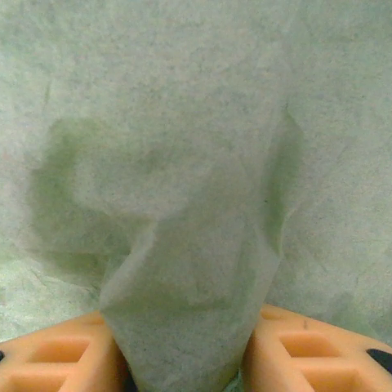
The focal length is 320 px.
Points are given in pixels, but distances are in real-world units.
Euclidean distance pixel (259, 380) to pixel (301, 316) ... 1.9 cm
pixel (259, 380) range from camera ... 6.9 cm
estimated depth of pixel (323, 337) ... 7.1 cm
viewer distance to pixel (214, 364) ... 6.3 cm
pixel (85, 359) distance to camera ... 6.0 cm
